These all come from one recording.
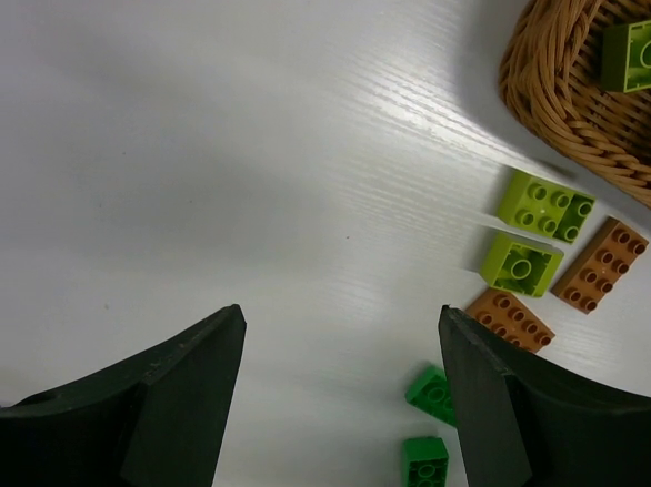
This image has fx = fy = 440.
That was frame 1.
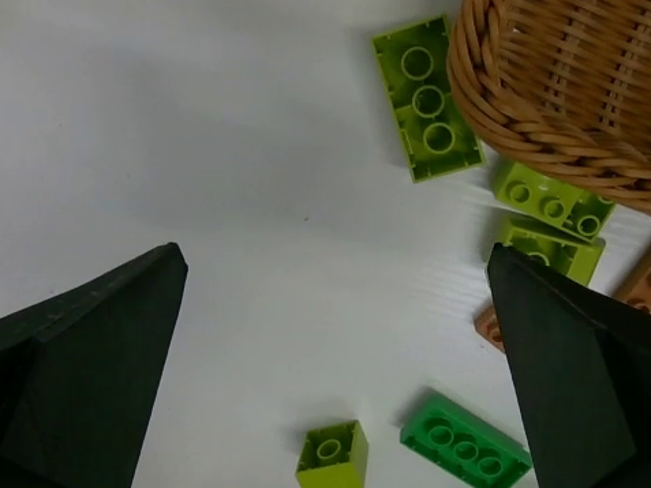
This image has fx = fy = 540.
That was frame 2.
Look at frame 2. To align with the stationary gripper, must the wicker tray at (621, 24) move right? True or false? False.
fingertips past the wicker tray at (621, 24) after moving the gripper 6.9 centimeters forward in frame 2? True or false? False.
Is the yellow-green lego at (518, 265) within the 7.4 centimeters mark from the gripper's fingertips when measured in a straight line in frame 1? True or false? False.
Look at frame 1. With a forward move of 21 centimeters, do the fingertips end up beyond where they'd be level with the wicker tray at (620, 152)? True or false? True.
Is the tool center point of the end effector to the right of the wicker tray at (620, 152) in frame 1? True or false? False.
